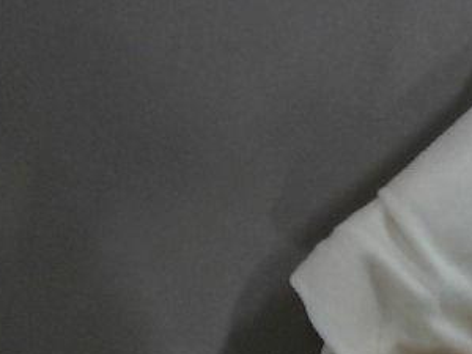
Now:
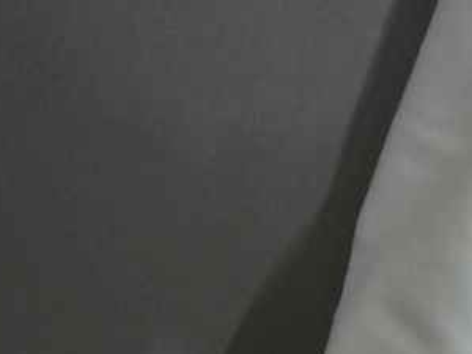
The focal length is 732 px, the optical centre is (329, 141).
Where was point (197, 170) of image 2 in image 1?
[133, 297]
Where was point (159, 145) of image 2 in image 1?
[93, 276]
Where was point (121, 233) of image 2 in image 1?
out of view
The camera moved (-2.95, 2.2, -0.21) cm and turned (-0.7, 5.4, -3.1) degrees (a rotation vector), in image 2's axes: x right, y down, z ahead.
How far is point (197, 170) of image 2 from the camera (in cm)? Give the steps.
In image 1: (133, 297)
Lens distortion: small
Without the rotation = (133, 297) rotated by (0.7, -5.4, 3.1) degrees = (49, 279)
Shift in x = 49 - 197 = -148 px
Pixels from centre = 49 - 329 = -280 px
Depth = (focal length × move right - pixels from centre × move ahead) / shift = (732 × (-2.95) - (-280) × (-0.21)) / (-148) = (-2159.4 - 58.8) / (-148) = -2218.2 / (-148) = 15.0 cm
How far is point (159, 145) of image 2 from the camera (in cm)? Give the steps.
In image 1: (93, 276)
Lens distortion: small
Without the rotation = (93, 276) rotated by (0.7, -5.4, 3.1) degrees = (8, 256)
Shift in x = 8 - 159 = -151 px
Pixels from centre = 8 - 329 = -321 px
Depth = (focal length × move right - pixels from centre × move ahead) / shift = (732 × (-2.95) - (-321) × (-0.21)) / (-151) = (-2159.4 - 67.41) / (-151) = -2226.81 / (-151) = 14.7 cm
